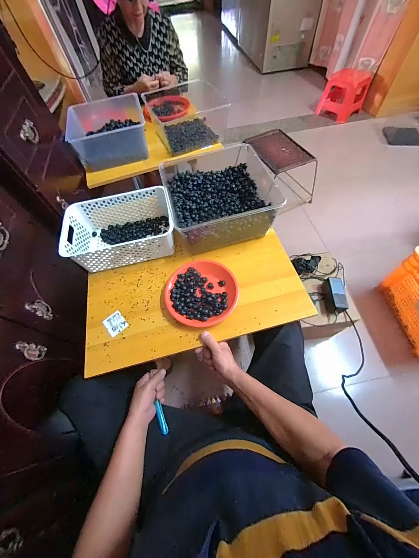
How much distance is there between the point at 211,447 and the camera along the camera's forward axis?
0.402 m

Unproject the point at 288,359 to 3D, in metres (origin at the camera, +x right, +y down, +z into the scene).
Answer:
(0.201, 0.207, 0.557)

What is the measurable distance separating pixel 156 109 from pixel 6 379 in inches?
50.98

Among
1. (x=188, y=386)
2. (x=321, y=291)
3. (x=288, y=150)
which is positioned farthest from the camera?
(x=288, y=150)

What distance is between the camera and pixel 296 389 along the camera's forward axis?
0.530m

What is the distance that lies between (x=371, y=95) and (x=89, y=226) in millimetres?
2484

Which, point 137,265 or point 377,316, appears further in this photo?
point 377,316

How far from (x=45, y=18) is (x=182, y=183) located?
4.836ft

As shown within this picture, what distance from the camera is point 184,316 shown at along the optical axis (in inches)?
21.95

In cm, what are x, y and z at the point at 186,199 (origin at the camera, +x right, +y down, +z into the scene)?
(-7.3, -25.2, 68.9)

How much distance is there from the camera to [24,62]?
1.043 m

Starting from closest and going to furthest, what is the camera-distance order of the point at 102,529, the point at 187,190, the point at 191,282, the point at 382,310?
the point at 102,529
the point at 191,282
the point at 187,190
the point at 382,310

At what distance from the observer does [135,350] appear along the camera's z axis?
540mm

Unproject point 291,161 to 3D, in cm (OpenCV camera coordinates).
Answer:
(46.7, -66.5, 123.1)

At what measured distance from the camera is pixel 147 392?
0.521 metres

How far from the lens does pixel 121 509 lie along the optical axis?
15.30 inches

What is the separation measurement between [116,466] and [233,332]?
357 millimetres

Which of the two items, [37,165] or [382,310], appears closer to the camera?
[37,165]

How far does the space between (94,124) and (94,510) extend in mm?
1333

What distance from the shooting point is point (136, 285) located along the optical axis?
636 mm

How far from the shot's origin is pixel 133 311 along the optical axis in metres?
0.593

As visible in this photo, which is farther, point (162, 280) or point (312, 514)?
point (162, 280)

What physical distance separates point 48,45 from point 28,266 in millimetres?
1446
